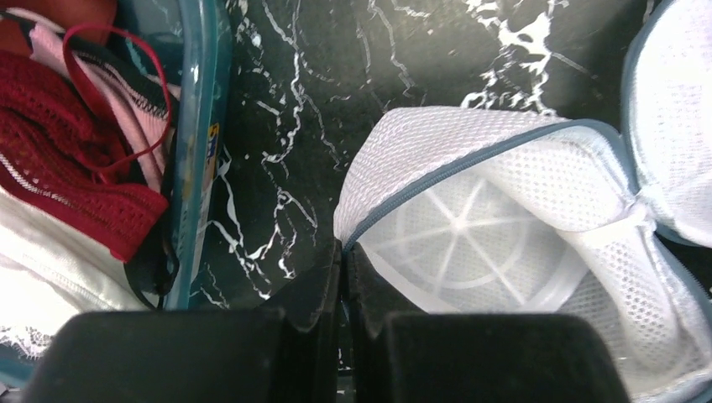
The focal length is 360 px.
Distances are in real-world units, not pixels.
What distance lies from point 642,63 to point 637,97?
0.017m

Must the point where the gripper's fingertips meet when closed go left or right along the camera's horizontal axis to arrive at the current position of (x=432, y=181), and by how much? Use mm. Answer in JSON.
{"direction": "right", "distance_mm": 33}

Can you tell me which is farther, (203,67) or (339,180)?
(339,180)

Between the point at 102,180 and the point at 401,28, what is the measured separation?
187mm

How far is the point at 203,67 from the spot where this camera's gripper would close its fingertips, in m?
0.108

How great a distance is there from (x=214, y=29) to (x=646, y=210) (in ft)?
0.756

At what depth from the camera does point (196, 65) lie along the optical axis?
16.9 centimetres

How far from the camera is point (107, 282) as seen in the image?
0.194 m

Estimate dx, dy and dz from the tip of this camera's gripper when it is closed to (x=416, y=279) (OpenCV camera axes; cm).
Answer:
(5.1, 3.6, 11.4)

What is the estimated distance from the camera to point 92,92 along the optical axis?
0.179m

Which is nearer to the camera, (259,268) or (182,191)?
(182,191)

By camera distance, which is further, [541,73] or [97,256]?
[541,73]

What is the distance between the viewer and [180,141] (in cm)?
18.4

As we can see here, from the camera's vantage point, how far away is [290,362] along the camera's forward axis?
0.142 feet

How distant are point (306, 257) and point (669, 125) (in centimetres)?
24.4

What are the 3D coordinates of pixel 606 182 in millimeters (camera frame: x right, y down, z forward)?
(126, -11, 176)

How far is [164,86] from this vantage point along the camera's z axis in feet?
0.582

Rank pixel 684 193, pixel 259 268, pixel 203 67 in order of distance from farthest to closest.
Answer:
pixel 259 268, pixel 684 193, pixel 203 67

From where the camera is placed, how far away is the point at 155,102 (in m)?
0.193

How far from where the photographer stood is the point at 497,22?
0.214m

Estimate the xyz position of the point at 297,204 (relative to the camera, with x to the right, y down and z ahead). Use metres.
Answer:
(-0.040, 0.000, 0.280)

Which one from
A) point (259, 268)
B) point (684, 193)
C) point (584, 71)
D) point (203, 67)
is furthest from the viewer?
point (259, 268)

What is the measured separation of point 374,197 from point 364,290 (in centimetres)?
5.1

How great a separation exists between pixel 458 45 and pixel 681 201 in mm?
150

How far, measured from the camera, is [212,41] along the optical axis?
16.8 centimetres

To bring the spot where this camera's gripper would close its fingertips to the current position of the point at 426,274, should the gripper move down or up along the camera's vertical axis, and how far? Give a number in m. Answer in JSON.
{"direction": "down", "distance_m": 0.032}

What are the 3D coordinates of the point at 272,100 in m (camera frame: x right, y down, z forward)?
(-0.054, -0.073, 0.254)
